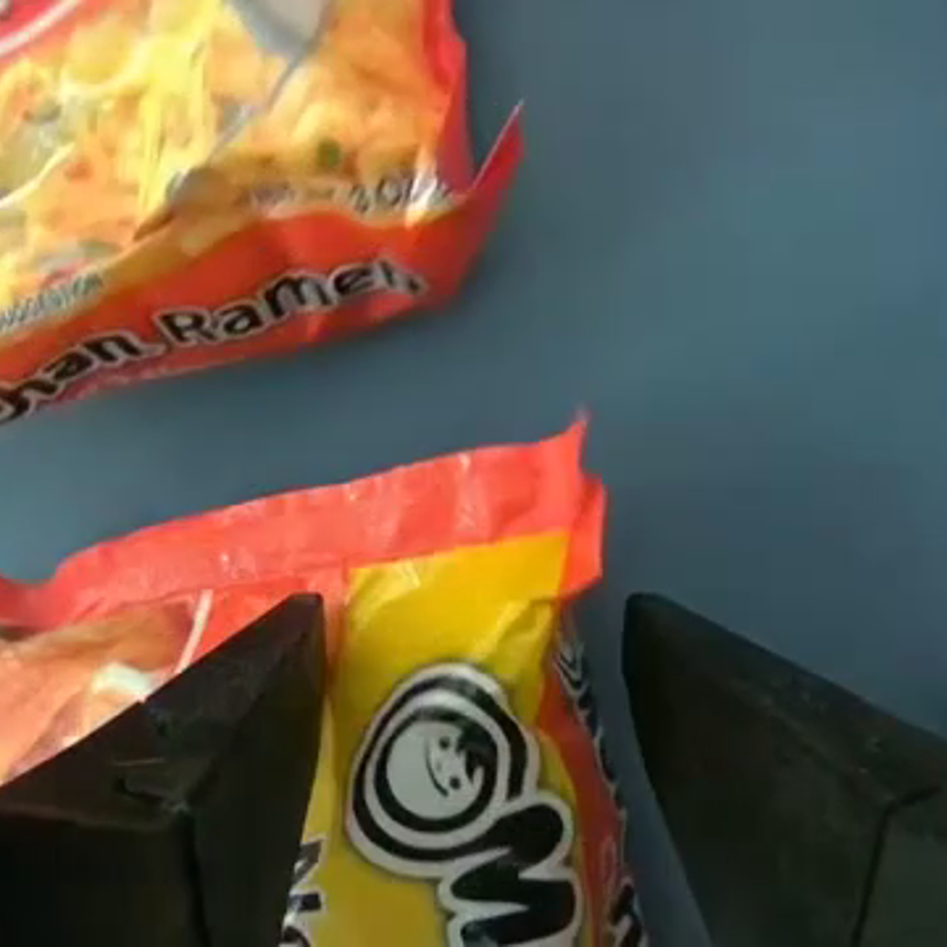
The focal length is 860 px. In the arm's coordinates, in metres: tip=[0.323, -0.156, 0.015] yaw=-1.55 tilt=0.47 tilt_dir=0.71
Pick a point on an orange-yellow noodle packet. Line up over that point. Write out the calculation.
Orange-yellow noodle packet: at (459, 850)
Spot straight below the gripper: (478, 630)
Gap right in the image ≈ 0.002 m
Gap up in the image ≈ -0.021 m
Image right, in the arm's axes = (cos(yaw), sin(yaw)) = (cos(-1.55), sin(-1.55)) = (0.021, -1.000)
Image up, in the arm's axes = (-sin(yaw), cos(yaw)) = (1.000, 0.021)
Move = gap right * image right + gap up * image up = 0.002 * (0.021, -1.000) + (-0.021) * (1.000, 0.021) = (-0.021, -0.002) m
New position = tip + move = (0.323, -0.156) + (-0.021, -0.002) = (0.302, -0.158) m
Distance to move = sqrt((-0.021)^2 + (-0.002)^2) = 0.021 m
Lined up before the move (within 0.02 m)? 0.021 >= 0.02, so no
